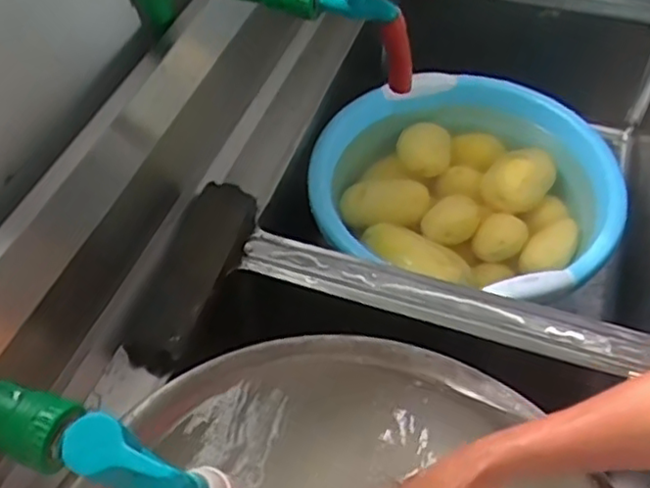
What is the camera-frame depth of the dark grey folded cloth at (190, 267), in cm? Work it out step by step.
Edge pixels: (236, 186), (140, 367)
Real span parallel to the image plane ≈ 19.7 cm
Apparent span = sqrt((236 - 140)^2 + (367 - 186)^2) = 205 px
Focal length ≈ 660 px
Distance = focal length * real span / apparent span = 660 * 19.7 / 205 = 63.4 cm
